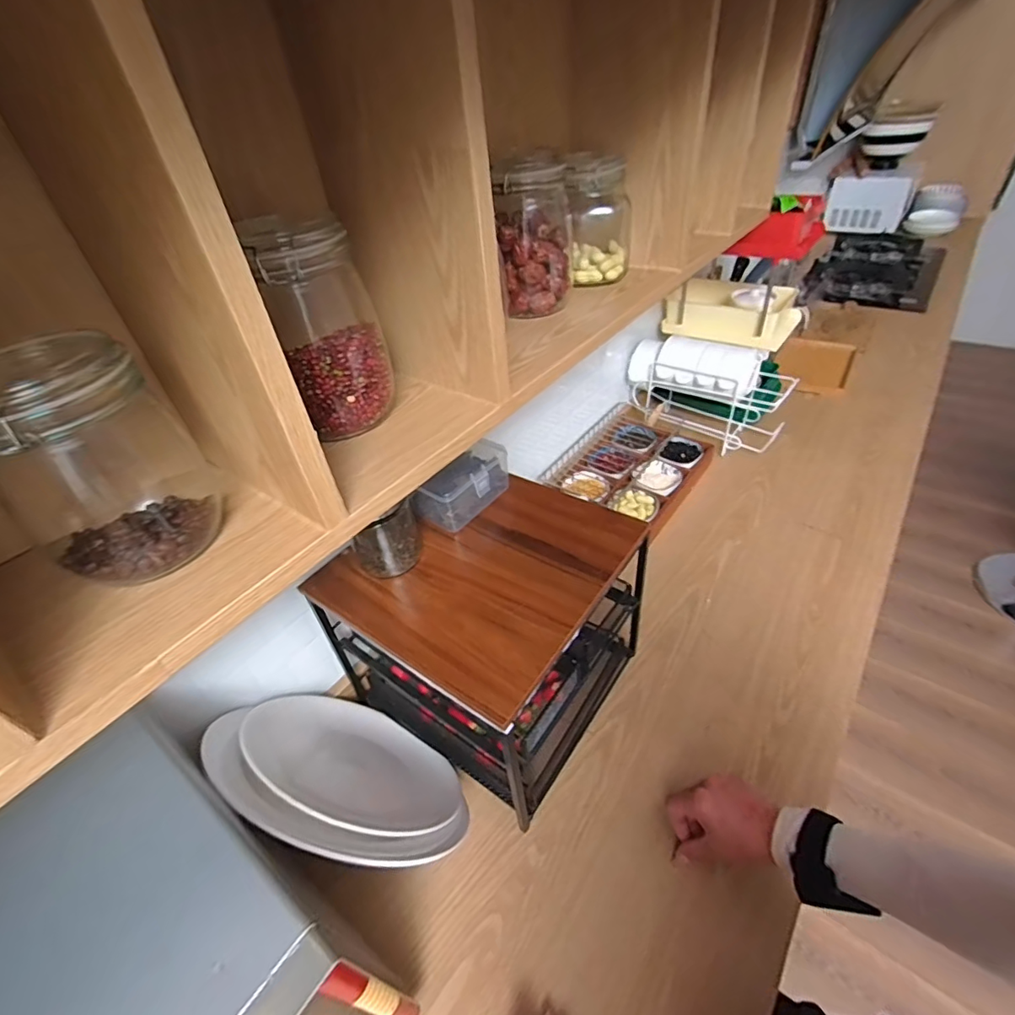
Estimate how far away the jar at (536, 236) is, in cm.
60.0
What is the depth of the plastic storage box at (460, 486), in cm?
65.1
